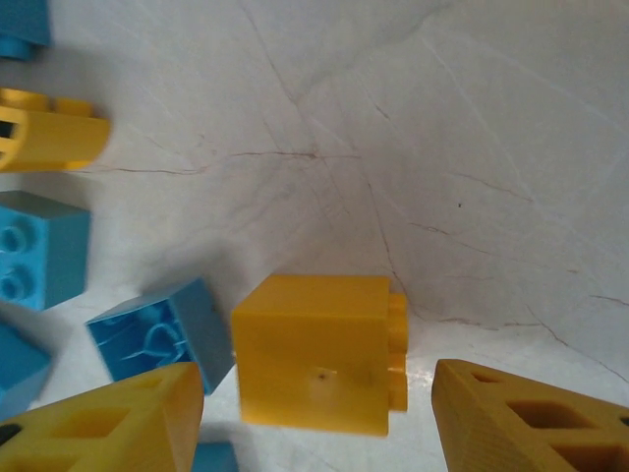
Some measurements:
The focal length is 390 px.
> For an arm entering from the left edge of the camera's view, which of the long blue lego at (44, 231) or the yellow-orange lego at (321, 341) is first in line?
the long blue lego
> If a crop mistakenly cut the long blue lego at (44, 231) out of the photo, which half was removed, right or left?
left
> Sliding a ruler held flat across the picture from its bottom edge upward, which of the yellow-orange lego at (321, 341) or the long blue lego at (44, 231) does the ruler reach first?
the yellow-orange lego
